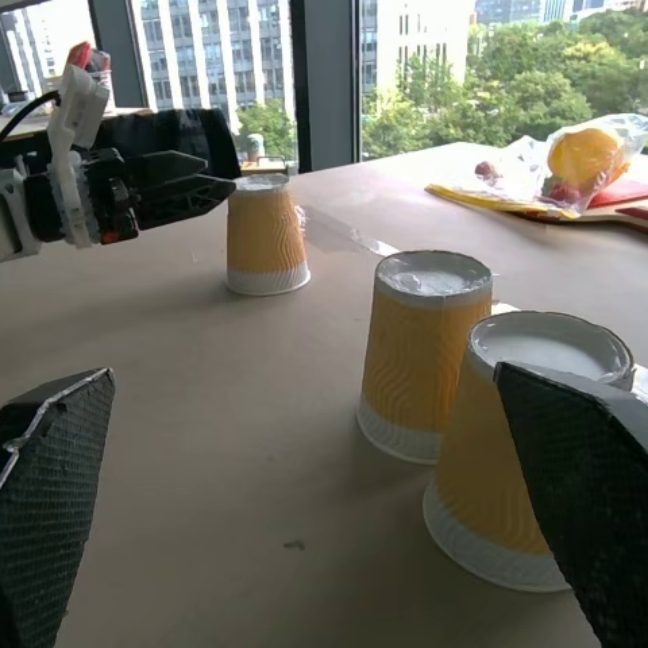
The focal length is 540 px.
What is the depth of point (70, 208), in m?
0.359
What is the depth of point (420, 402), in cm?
24.8
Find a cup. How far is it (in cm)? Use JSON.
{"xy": [431, 293], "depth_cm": 23.4}
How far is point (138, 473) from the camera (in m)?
0.280
